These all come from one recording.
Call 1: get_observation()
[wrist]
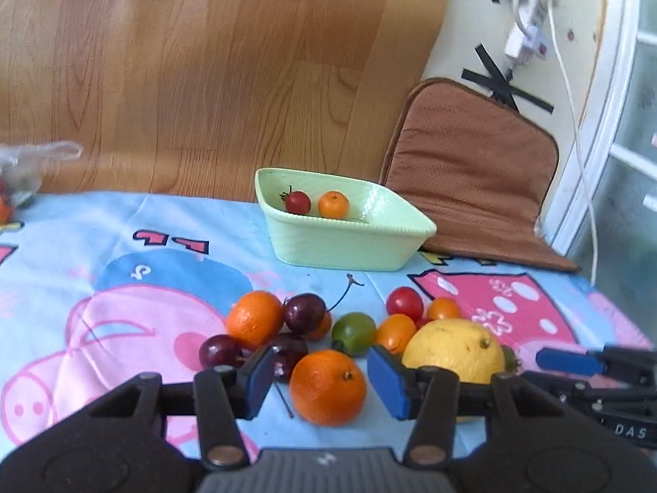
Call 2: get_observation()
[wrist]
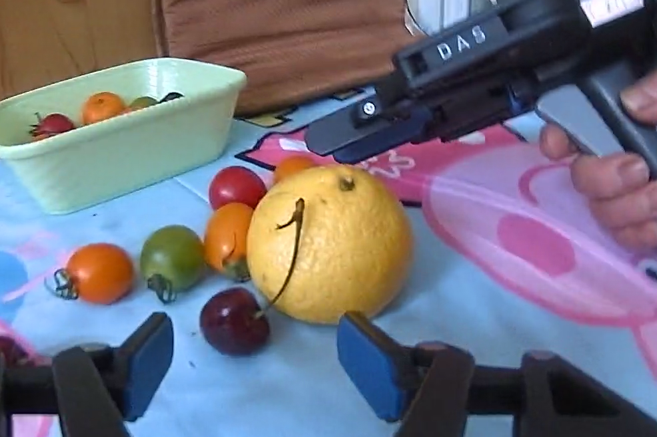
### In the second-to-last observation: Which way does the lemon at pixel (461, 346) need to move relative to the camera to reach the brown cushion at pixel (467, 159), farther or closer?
Farther

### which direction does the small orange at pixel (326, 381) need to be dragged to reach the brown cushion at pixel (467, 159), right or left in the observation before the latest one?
Right

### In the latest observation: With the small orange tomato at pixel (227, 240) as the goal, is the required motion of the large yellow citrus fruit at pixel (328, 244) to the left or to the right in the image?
Left

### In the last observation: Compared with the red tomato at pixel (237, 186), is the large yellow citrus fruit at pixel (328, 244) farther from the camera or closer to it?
Closer

